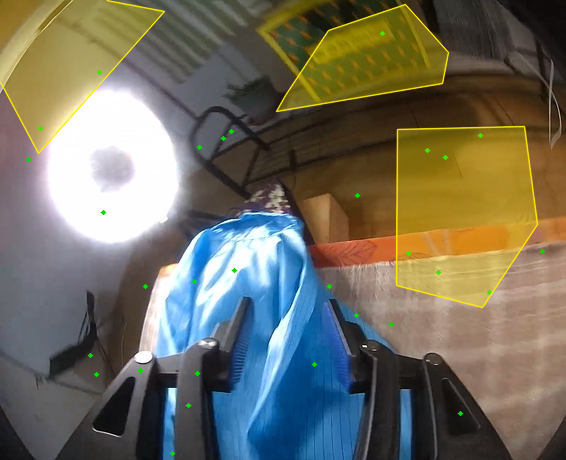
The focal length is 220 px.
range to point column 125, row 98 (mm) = 222
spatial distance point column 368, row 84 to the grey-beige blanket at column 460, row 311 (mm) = 526
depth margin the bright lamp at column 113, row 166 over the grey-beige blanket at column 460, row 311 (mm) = 189
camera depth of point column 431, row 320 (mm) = 113
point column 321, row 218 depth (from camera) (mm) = 469
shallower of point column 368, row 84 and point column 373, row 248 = point column 373, row 248
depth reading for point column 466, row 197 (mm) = 368
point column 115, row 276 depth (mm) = 1837
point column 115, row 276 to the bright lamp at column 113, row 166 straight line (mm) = 2230
